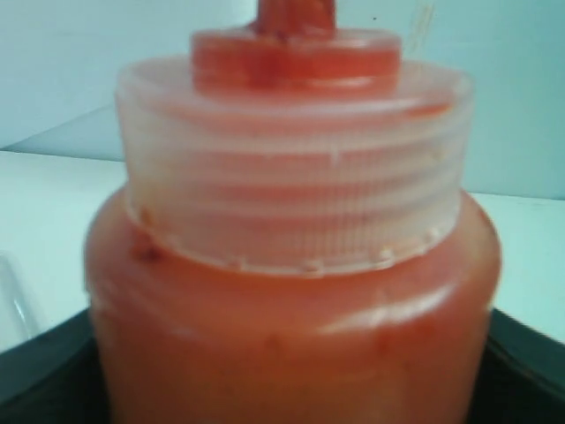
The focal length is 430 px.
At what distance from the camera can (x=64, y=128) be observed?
0.542 m

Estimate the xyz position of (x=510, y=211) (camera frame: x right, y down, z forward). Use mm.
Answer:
(245, 18, 470)

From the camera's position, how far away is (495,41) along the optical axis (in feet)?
1.363

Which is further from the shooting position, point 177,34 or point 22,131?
point 22,131

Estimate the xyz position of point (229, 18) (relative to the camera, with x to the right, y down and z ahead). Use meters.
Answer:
(-0.050, -0.171, 0.423)

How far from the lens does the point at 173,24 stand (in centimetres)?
43.6

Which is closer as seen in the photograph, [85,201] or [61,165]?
[85,201]

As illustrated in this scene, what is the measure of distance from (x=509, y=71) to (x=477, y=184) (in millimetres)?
123

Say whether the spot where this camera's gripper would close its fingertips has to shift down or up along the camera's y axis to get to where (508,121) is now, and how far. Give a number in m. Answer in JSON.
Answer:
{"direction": "up", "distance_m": 0.109}

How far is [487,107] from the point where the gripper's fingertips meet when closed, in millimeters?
407

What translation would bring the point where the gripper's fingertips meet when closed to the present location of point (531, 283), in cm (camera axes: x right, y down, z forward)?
(20.4, 4.0, 24.2)

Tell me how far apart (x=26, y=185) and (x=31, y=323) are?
0.776 ft

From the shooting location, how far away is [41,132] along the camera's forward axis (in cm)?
53.5

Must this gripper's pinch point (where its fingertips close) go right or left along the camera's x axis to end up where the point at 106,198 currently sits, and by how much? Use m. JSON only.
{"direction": "left", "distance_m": 0.191}

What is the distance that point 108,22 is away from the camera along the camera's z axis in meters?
0.447

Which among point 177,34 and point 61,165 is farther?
point 61,165

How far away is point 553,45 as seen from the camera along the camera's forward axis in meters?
0.406

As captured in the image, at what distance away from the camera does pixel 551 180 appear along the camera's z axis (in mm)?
468

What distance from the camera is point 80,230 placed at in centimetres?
41.6

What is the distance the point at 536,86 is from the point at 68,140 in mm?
531

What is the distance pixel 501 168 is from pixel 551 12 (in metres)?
0.156

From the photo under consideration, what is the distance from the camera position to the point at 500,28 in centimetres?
40.9

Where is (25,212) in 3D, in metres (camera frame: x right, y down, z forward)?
(-0.257, 0.018, 0.440)

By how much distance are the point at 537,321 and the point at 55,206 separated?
1.475 ft

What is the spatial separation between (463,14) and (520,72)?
0.266 feet
